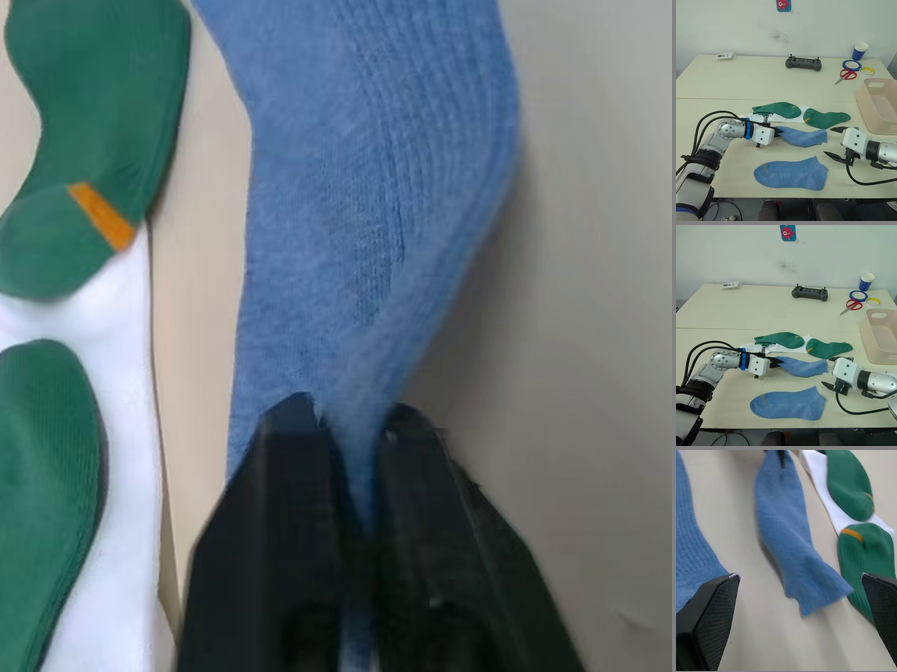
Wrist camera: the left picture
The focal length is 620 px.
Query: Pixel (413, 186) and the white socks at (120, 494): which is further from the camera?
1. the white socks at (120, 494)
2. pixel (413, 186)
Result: 1
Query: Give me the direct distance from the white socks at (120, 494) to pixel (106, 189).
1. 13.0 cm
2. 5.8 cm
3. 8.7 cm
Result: 3
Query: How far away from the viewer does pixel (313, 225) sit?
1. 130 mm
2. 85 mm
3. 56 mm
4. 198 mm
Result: 1
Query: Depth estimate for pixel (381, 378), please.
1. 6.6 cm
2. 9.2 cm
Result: 2
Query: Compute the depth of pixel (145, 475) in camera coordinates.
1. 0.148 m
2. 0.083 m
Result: 1
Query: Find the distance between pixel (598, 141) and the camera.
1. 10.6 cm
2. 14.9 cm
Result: 1
